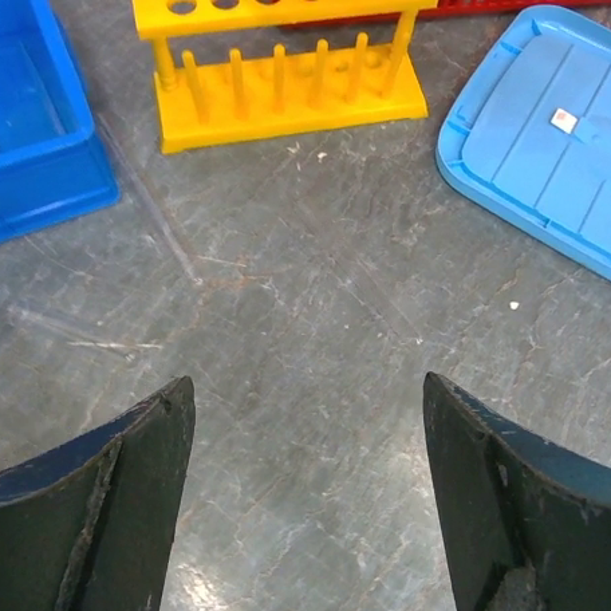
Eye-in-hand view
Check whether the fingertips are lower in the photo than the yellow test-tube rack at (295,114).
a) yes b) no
a) yes
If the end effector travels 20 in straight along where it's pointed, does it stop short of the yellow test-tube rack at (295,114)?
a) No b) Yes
a) No
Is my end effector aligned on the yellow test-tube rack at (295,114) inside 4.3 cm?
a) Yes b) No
b) No
